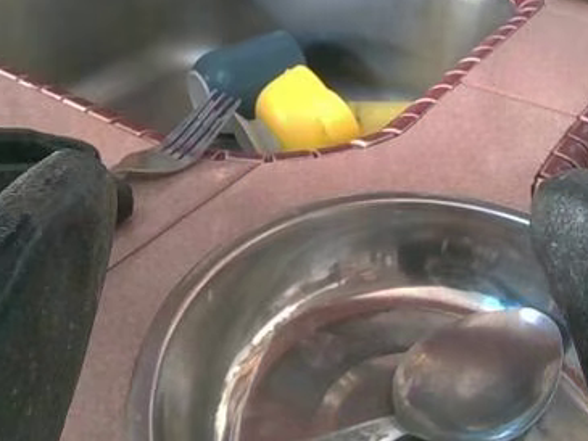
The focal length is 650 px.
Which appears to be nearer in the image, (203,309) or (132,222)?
(203,309)

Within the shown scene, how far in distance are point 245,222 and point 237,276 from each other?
2.21 inches

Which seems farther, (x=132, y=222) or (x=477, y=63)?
(x=477, y=63)

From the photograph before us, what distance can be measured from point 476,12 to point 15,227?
0.473 m

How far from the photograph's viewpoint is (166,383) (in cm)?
16.3

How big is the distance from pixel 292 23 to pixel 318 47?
35 mm

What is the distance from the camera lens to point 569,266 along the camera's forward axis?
0.298ft

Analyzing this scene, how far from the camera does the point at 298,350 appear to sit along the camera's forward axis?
7.58 inches

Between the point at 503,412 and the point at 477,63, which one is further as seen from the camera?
the point at 477,63

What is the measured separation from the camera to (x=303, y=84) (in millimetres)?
458

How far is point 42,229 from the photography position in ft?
0.246

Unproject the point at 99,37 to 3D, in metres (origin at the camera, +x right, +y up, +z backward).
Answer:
(-0.189, 0.177, -0.614)

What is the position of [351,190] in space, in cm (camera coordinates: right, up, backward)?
(2.3, 1.2, -26.1)

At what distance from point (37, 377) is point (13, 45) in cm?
54.6

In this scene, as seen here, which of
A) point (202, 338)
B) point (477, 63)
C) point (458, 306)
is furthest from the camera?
point (477, 63)

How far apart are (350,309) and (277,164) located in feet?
0.307

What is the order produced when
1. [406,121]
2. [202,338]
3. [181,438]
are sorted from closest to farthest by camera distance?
[181,438] → [202,338] → [406,121]

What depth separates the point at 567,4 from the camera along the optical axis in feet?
1.403

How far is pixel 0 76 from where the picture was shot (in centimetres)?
34.3

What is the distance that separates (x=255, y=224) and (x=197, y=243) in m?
0.023

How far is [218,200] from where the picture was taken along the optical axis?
0.840ft

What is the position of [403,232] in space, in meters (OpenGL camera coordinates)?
(0.034, -0.003, -0.205)

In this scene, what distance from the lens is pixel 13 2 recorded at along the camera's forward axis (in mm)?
533
